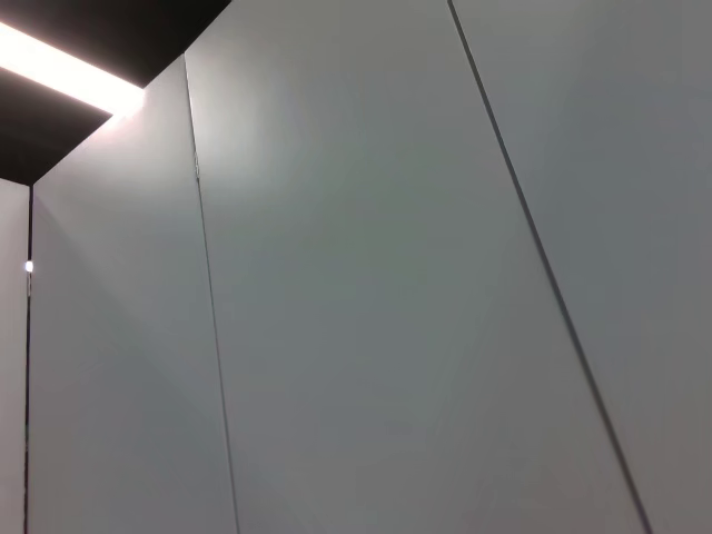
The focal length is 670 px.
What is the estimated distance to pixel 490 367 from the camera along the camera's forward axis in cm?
53.3

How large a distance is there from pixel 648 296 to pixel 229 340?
46.3cm

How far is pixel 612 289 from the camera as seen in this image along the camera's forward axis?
1.571ft

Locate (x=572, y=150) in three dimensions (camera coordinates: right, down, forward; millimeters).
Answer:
(160, -90, 518)

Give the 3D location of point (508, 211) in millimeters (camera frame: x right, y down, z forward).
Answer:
(118, -46, 546)

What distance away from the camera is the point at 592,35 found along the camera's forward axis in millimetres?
524

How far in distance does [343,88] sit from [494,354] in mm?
335

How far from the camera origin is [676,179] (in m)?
0.462

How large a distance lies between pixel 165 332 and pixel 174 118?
29.7 centimetres

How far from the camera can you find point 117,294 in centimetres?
95.4

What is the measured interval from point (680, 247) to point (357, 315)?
0.291m

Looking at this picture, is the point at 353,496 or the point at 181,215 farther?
the point at 181,215

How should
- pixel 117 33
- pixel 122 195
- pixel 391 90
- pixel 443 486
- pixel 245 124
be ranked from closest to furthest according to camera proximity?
1. pixel 443 486
2. pixel 391 90
3. pixel 245 124
4. pixel 122 195
5. pixel 117 33

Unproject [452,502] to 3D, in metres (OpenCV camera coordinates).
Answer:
(0.070, 0.185, 0.536)

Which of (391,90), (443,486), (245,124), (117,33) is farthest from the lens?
(117,33)

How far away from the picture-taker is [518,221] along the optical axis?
539 millimetres

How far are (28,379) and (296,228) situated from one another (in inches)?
25.65

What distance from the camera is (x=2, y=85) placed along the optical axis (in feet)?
6.512

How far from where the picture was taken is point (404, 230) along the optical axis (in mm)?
618

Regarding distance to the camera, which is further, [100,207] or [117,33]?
[117,33]

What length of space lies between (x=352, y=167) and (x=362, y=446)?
0.272 meters

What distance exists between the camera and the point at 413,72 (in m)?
0.644

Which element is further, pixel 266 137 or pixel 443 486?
pixel 266 137
